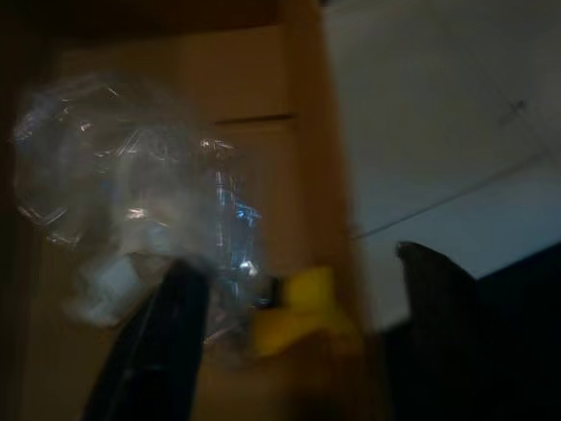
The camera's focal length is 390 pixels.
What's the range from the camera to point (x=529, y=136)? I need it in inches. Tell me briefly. Point (x=529, y=136) appears at a camera distance of 34.9 in.
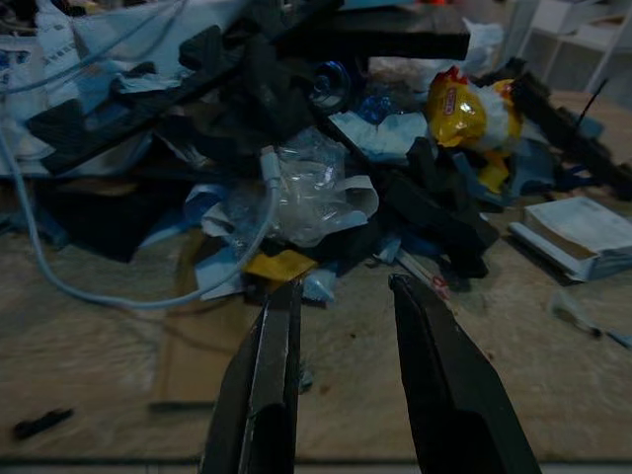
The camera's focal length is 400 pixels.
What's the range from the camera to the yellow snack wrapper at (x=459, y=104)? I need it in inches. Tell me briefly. The yellow snack wrapper at (x=459, y=104) appears at a camera distance of 12.3 in.
